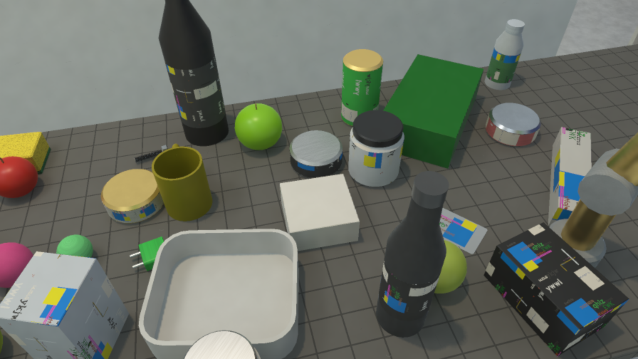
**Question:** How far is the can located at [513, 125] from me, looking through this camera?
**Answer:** 77.3 centimeters.

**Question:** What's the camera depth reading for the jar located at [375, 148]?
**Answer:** 66.6 centimeters.

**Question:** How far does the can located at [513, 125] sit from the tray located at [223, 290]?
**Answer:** 53.4 centimeters.

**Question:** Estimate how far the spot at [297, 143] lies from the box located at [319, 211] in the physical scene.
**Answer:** 15.6 centimeters.

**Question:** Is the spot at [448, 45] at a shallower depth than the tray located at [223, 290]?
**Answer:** No.

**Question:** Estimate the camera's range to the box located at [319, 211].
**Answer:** 63.0 centimeters.

